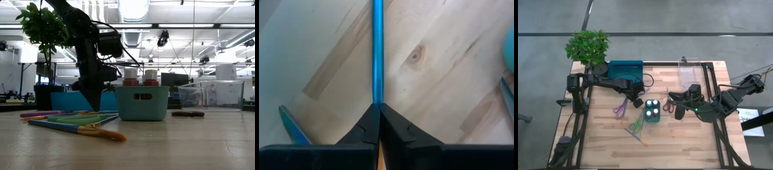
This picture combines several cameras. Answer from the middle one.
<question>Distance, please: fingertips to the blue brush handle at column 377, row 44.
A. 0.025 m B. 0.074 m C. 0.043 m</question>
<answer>C</answer>
